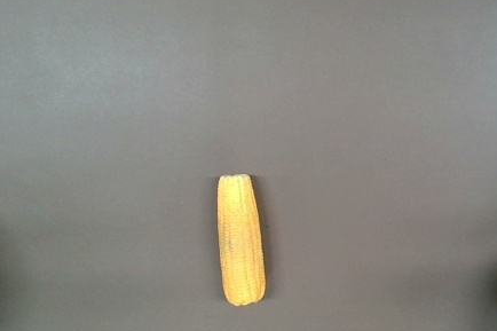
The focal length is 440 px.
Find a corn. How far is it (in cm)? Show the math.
Position in the image: (238, 225)
Edges: (234, 176), (245, 303)
Apparent span = sqrt((245 - 234)^2 + (303 - 176)^2) = 127 px
Physical span ≈ 15.0 cm
Depth = focal length * physical span / apparent span = 440 * 15.0 / 127 = 52.0 cm
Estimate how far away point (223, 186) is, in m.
0.505
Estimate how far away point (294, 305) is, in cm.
55.8
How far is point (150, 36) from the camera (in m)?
0.507
